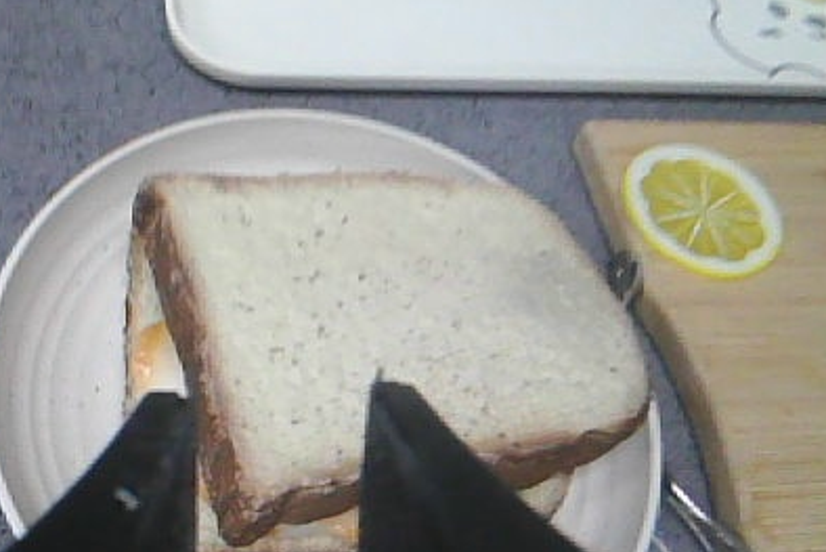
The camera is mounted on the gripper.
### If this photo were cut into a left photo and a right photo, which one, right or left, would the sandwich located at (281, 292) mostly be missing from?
Right.

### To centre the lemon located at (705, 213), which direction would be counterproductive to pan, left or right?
Left.

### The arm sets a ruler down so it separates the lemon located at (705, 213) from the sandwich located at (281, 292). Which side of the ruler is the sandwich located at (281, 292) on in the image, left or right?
Left.

